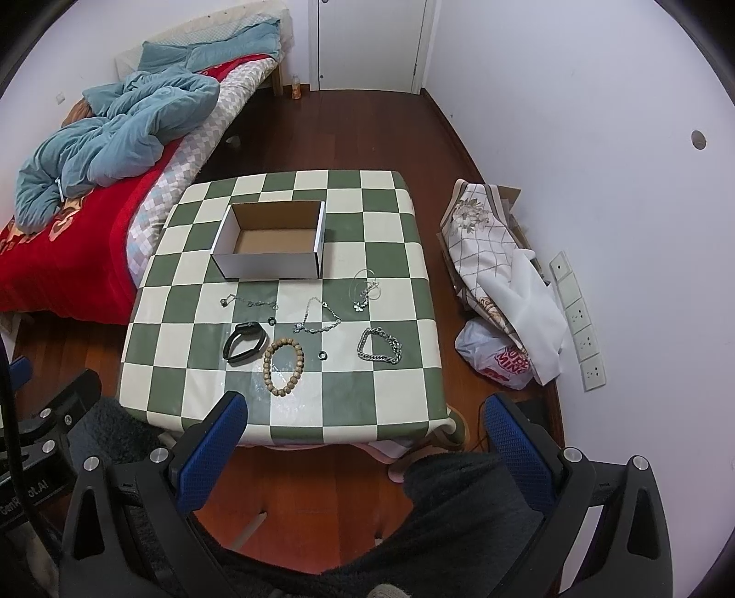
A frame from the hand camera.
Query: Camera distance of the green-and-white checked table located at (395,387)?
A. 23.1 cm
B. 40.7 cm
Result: B. 40.7 cm
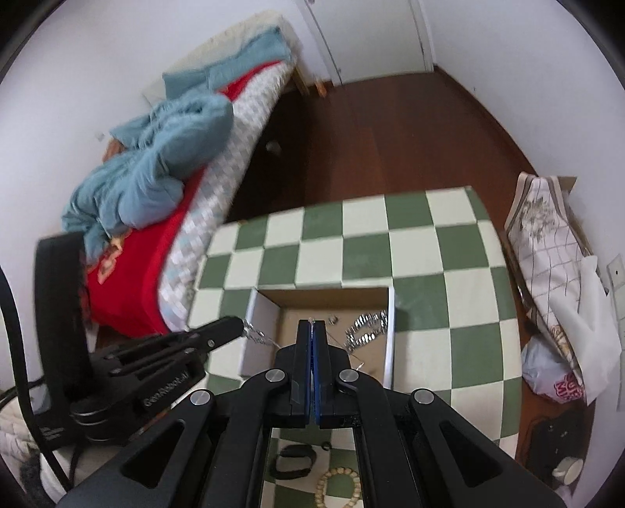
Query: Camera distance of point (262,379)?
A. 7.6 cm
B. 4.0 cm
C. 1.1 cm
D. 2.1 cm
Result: A. 7.6 cm
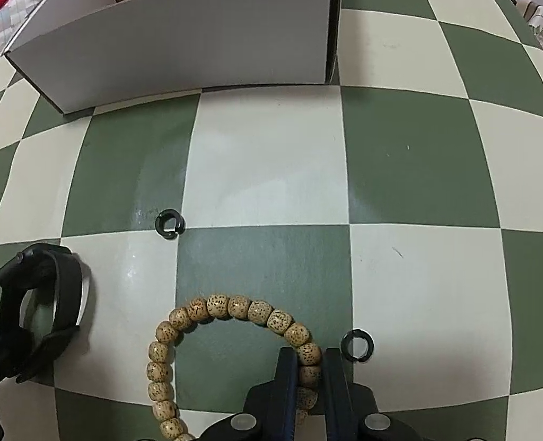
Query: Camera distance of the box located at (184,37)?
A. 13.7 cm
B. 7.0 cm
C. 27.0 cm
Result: A. 13.7 cm
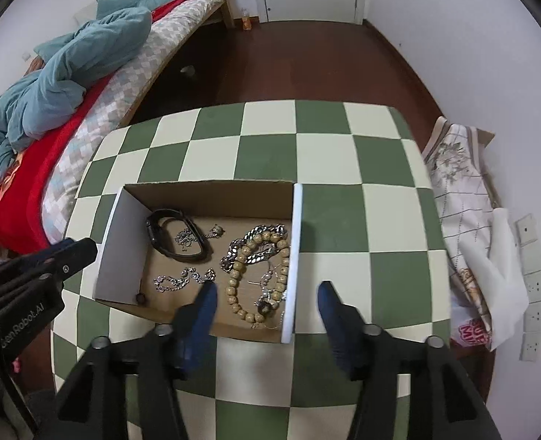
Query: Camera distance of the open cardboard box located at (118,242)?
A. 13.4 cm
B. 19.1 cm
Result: B. 19.1 cm
